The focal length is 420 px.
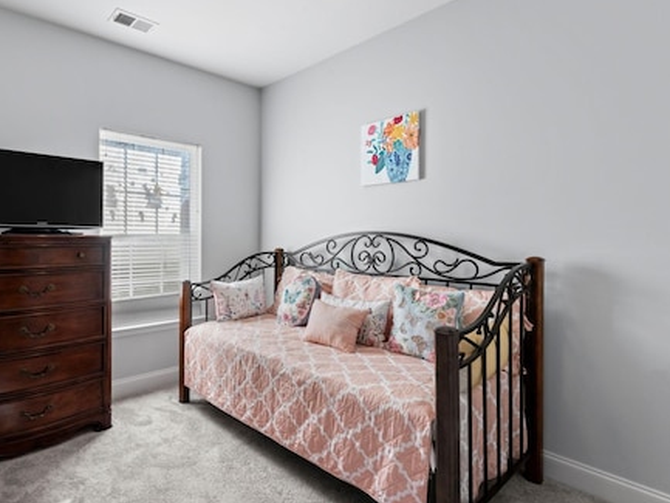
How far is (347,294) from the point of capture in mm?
2863

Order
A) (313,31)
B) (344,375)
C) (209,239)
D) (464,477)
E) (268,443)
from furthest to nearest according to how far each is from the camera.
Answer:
1. (209,239)
2. (313,31)
3. (268,443)
4. (344,375)
5. (464,477)

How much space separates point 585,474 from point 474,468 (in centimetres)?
81

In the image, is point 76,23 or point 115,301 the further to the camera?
point 115,301

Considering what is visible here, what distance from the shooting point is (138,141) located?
3078mm

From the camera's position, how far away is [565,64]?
2259 mm

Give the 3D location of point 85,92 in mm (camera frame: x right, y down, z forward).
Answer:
(-1749, -1119, 2695)

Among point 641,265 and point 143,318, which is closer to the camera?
point 641,265

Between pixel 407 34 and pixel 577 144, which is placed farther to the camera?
pixel 407 34

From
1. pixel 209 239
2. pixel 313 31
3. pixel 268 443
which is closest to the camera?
pixel 268 443

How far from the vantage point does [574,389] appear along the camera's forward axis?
7.50 feet

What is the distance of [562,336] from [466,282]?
52 centimetres

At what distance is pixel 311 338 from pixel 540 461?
1.25m

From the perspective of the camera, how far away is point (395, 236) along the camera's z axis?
9.60ft

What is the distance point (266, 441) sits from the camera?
244 centimetres

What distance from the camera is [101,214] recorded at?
8.31 feet

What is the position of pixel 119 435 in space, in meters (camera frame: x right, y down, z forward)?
(-1.28, 1.09, 2.36)

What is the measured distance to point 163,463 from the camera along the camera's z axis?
2117 millimetres

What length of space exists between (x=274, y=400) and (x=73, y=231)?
180 cm

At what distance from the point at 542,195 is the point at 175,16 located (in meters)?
2.41

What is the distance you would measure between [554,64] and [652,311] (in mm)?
1254

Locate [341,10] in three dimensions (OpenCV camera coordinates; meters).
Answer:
(0.02, -1.51, 2.63)

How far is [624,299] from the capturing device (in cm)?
214
